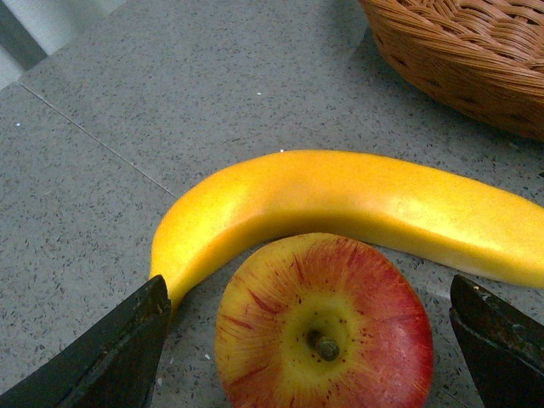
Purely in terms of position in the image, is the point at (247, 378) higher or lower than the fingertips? Lower
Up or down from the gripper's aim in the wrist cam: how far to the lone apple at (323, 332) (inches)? Down 0.4 in
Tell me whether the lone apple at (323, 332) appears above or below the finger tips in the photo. Below
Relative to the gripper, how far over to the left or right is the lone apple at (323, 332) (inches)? Right 0.2 in
